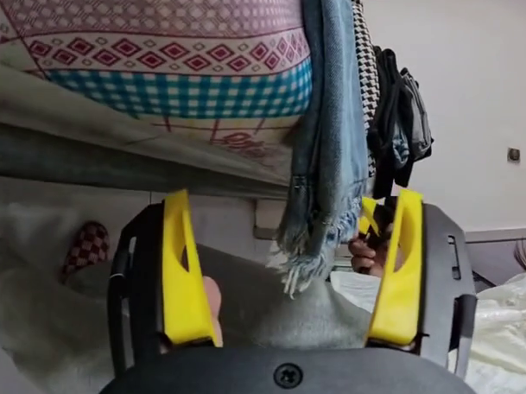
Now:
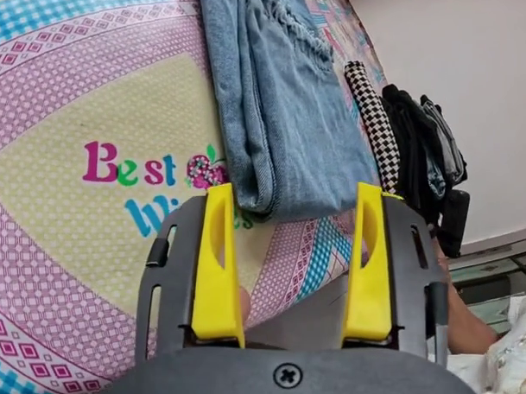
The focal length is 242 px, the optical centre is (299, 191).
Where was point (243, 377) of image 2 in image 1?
on the gripper
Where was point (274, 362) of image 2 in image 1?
on the gripper
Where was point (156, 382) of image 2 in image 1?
on the gripper
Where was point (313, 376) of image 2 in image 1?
on the gripper
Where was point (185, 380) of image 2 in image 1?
on the gripper
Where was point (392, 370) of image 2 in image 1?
on the gripper
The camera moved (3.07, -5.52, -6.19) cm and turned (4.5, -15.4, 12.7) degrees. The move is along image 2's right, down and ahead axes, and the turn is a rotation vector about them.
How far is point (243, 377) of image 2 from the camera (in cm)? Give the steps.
Match in image 1: it moves with the camera, so can't triangulate
Depth ≈ 4.4 cm
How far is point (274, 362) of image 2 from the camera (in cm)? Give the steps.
Match in image 1: it moves with the camera, so can't triangulate
Depth ≈ 4.8 cm
